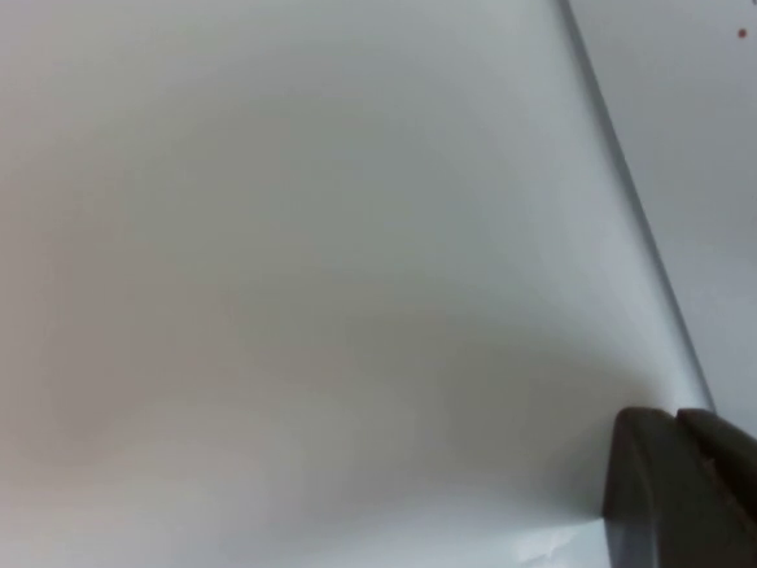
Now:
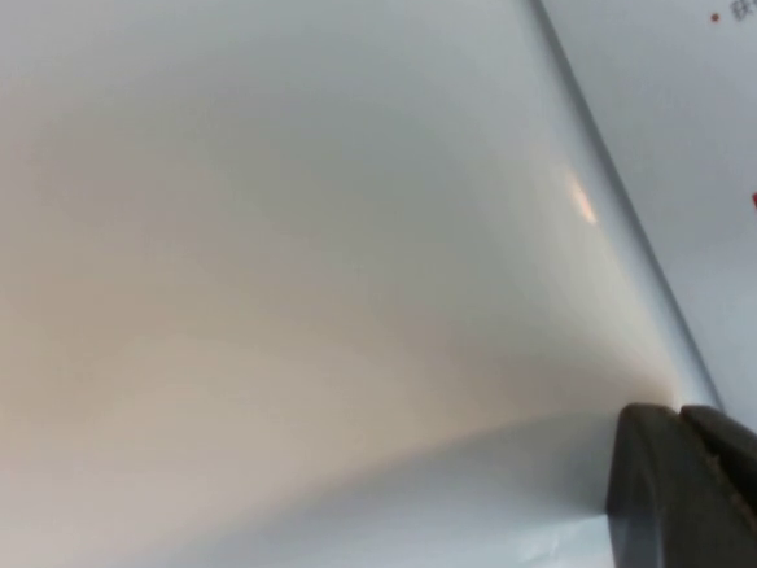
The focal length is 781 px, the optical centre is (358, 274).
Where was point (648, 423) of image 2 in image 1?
on the gripper
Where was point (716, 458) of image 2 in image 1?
on the gripper
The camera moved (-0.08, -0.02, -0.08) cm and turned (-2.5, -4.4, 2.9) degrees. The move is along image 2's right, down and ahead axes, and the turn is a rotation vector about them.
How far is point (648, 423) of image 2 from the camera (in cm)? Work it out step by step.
Same point in image 1: it moves with the camera, so can't triangulate
Estimated depth ≈ 10.5 cm
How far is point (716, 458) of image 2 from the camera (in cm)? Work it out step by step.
Same point in image 1: it moves with the camera, so can't triangulate
Estimated depth ≈ 9.5 cm
